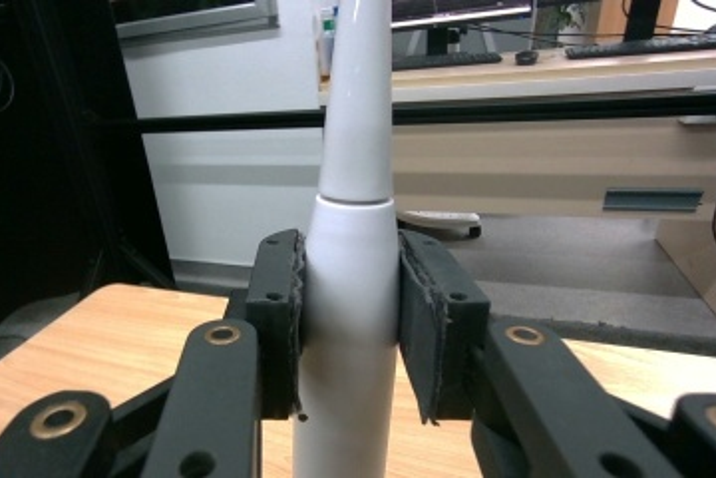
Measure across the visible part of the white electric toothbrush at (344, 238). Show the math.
Physical size ~ 1.9 cm
Edge pixels: (309, 236), (396, 242)
Size in the image = sqrt((396 - 309)**2 + (242 - 236)**2) = 87 px
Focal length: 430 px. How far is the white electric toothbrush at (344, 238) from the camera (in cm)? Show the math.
Distance = focal length * physical size / size in the image = 430 * 1.9 / 87 = 9.4 cm
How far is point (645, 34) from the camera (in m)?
1.315
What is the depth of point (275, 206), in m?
1.507
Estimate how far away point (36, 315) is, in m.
1.528
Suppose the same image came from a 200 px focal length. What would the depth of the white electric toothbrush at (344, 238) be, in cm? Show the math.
Distance = focal length * physical size / size in the image = 200 * 1.9 / 87 = 4.4 cm
